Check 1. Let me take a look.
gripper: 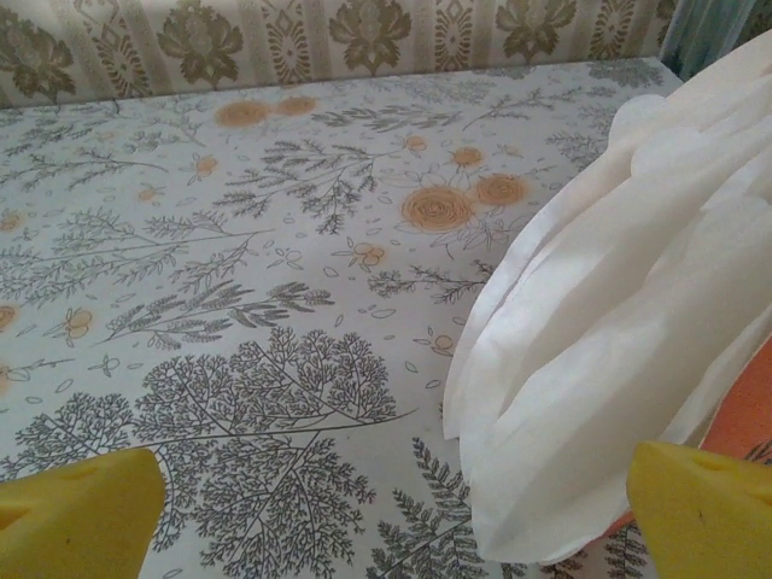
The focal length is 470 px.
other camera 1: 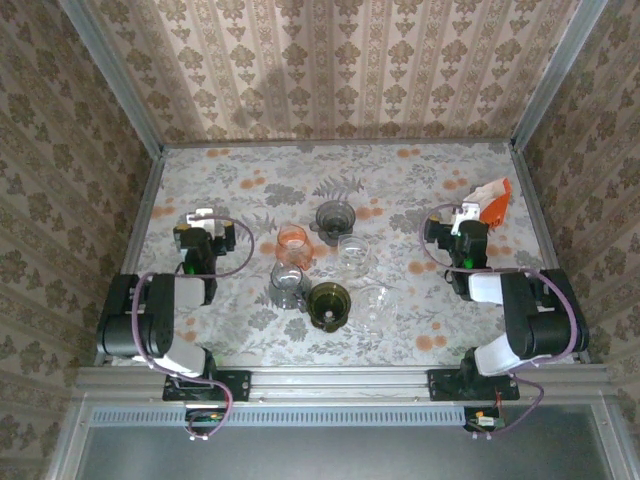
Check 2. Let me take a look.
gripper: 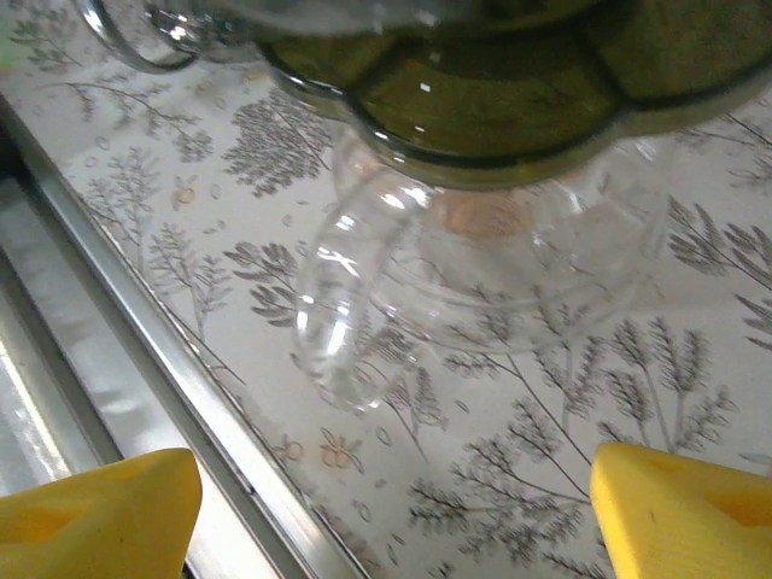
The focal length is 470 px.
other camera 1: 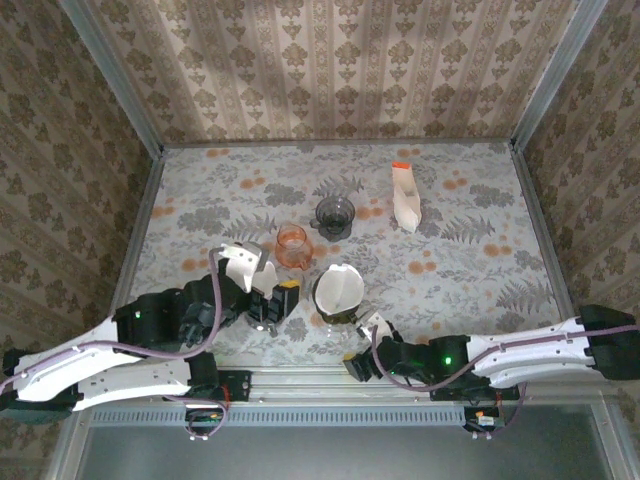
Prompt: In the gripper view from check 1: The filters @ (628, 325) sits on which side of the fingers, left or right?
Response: right

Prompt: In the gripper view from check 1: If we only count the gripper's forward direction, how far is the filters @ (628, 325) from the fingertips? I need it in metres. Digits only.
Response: 0.029

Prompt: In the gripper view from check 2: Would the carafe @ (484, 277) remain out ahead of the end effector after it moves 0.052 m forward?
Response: yes

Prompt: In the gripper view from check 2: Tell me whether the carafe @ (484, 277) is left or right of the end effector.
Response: right

